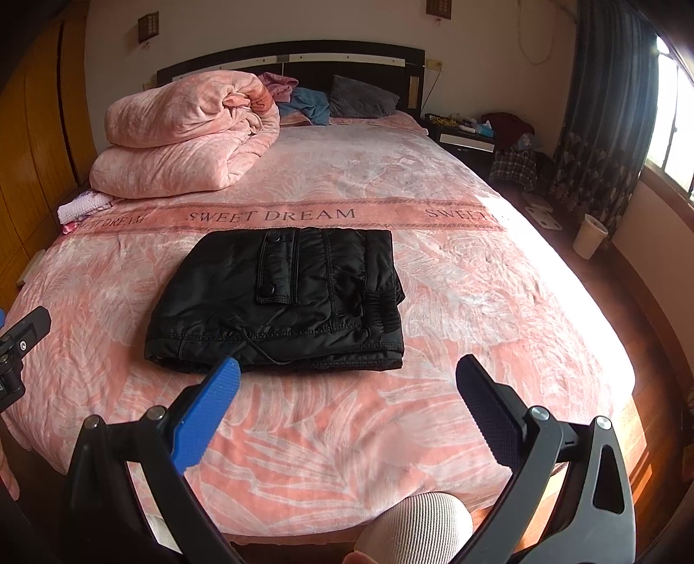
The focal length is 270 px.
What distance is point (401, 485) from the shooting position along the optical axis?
0.671 ft

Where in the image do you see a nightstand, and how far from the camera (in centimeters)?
(466, 137), 146.2 centimeters

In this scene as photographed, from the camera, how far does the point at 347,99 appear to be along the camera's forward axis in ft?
4.323

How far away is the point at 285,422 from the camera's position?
0.264 metres

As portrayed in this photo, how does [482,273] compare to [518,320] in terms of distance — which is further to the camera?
[482,273]

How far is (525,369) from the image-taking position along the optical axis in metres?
0.313

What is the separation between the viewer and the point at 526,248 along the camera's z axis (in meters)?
0.546

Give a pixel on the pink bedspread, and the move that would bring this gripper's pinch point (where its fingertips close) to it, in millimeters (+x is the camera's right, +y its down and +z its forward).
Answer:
[477,304], offset (214, -4, 275)

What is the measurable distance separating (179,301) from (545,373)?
0.532 m

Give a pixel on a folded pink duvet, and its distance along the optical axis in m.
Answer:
[187, 135], 0.573 m

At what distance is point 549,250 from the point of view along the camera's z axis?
1.837 ft

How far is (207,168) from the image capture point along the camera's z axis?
613mm

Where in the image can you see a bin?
[589,237]

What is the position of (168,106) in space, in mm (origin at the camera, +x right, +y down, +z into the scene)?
(-509, -507, 495)

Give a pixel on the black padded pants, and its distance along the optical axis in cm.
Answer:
(286, 300), 30.8 cm

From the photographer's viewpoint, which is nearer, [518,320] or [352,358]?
[352,358]

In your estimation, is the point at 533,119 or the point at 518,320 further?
the point at 533,119

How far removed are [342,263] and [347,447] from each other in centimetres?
21.5

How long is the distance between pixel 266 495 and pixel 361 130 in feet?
4.678

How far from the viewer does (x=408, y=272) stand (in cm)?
44.9

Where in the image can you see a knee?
(417,525)

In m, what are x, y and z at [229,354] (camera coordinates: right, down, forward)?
(-0.124, 0.072, 0.252)

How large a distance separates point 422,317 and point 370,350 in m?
0.124
